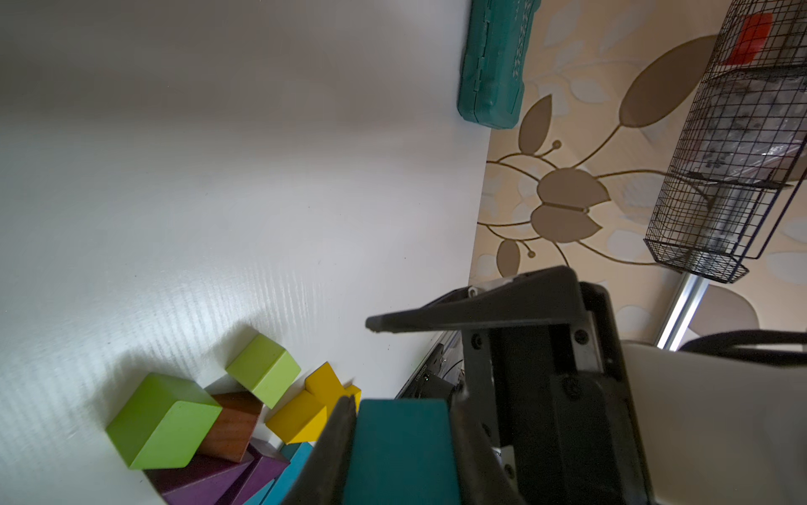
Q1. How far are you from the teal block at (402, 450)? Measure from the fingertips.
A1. 19 millimetres.

